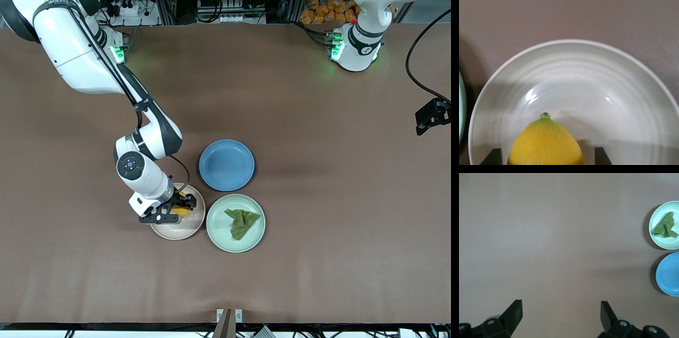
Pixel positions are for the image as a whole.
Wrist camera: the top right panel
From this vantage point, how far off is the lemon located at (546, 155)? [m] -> Approx. 0.122 m.
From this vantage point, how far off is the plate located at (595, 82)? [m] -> Approx. 0.169 m.
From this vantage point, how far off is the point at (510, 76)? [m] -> Approx. 0.170 m.
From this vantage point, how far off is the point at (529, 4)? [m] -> Approx. 0.188 m.
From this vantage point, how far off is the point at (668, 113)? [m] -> Approx. 0.153 m.
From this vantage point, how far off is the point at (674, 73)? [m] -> Approx. 0.167 m.
